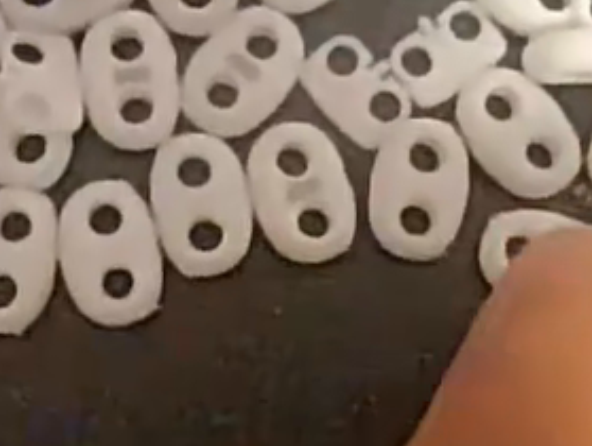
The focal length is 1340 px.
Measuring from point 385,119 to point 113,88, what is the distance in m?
0.04

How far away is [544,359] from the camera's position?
0.14 meters

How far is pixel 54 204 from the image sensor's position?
8.21 inches

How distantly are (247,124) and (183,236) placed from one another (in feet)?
0.07

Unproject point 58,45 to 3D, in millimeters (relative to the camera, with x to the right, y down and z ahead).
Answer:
(-38, -28, 212)

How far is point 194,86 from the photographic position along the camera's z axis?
0.694ft

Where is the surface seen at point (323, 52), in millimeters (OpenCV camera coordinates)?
(4, -28, 216)

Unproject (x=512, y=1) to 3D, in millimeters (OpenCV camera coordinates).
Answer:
(35, -36, 215)

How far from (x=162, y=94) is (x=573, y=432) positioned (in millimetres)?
99

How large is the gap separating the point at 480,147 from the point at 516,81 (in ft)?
0.04

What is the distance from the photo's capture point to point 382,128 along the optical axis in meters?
0.21

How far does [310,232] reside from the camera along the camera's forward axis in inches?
8.28

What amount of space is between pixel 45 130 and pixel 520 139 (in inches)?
2.97

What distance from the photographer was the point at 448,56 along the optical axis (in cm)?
21.8

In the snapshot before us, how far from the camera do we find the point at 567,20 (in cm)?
21.3

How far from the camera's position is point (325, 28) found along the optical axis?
21.7 centimetres

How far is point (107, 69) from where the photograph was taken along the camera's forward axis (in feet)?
0.69
